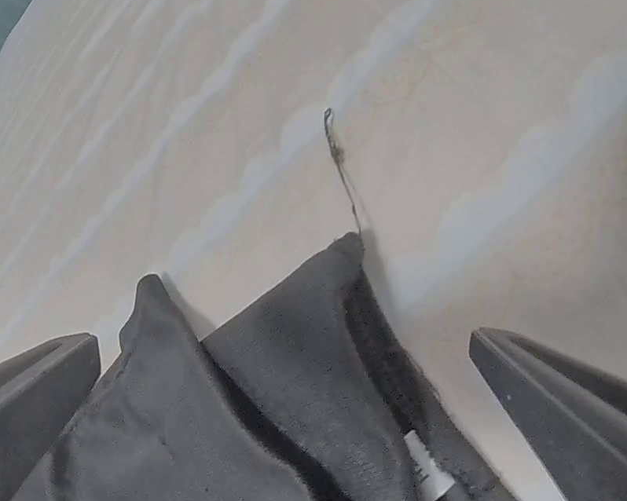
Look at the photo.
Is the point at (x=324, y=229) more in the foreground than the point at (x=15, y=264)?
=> Yes.
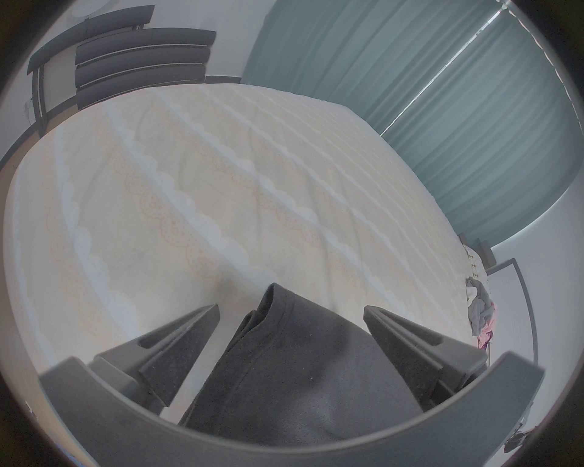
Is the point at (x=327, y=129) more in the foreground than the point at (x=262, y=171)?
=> No.
